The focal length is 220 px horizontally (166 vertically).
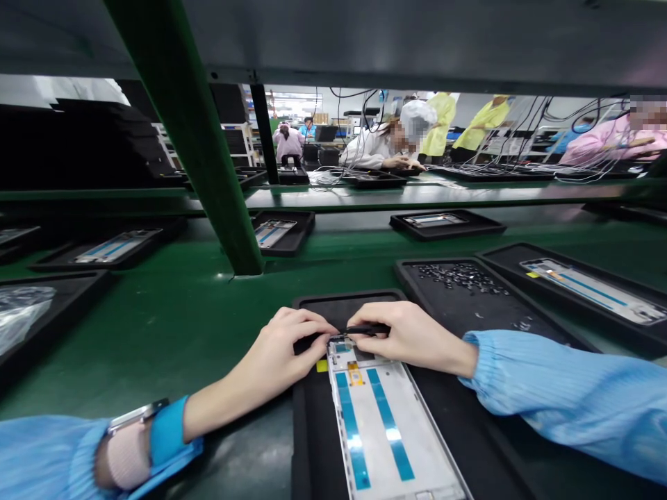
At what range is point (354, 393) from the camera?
0.199 meters

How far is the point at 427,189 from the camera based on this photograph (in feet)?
12.077

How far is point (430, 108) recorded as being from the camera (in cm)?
103.8

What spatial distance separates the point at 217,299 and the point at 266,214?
1.223 ft

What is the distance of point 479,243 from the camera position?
0.482m

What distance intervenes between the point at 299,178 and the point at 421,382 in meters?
0.987

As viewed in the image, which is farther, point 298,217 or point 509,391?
point 298,217

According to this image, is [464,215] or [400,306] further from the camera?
[464,215]

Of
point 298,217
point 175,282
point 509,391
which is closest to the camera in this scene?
point 509,391

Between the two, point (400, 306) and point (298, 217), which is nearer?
point (400, 306)

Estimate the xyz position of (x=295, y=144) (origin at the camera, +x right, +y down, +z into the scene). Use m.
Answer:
(-0.687, -2.474, 3.809)

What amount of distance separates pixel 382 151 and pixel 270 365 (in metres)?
1.469

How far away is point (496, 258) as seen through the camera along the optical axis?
41.4 cm

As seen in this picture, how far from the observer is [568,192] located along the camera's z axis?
1.181 metres

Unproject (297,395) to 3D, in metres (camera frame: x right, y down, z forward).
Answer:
(-0.031, 0.164, 0.189)

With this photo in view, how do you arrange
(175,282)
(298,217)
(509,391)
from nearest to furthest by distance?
(509,391) < (175,282) < (298,217)

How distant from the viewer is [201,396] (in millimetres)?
176

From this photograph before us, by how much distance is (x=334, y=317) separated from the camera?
0.909ft

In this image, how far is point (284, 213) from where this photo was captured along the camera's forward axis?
2.028 feet

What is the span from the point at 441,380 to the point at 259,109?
100.3 cm

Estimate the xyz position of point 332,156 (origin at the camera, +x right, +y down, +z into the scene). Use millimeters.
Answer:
(-23, -1790, 3095)

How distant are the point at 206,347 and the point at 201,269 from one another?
18.8 cm

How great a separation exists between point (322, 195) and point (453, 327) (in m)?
0.804
